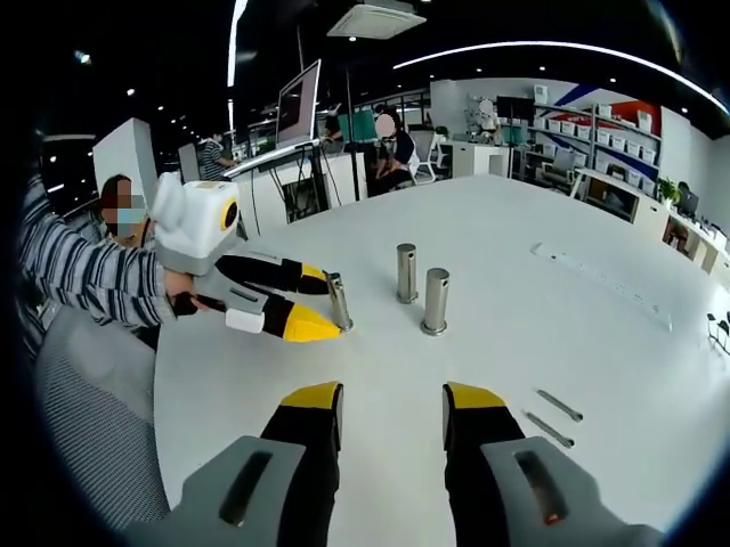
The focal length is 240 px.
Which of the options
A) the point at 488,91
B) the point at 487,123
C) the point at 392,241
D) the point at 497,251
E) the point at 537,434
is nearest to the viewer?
the point at 537,434

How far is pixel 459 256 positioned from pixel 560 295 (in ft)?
0.531

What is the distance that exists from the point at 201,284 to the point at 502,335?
0.276 metres

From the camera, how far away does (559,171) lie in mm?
3082

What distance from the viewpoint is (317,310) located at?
27.2 cm

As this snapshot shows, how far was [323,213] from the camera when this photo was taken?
1.842ft

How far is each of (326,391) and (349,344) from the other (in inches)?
5.21

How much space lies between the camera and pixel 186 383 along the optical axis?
179mm

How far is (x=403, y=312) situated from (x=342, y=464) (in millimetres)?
166

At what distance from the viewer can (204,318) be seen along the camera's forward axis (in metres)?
0.268

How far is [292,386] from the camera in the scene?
18.7cm

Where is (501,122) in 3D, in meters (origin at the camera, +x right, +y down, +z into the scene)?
(2.151, -2.777, 3.208)

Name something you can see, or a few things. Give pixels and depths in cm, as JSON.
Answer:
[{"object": "monitor", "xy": [299, 103], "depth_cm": 53.9}]

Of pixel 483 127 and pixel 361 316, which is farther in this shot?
pixel 483 127

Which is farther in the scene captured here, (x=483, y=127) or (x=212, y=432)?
(x=483, y=127)

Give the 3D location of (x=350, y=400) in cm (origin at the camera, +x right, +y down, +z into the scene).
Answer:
(-2.3, 9.8, 17.6)

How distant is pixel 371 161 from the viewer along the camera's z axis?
2.187 meters

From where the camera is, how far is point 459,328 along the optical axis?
23.1cm
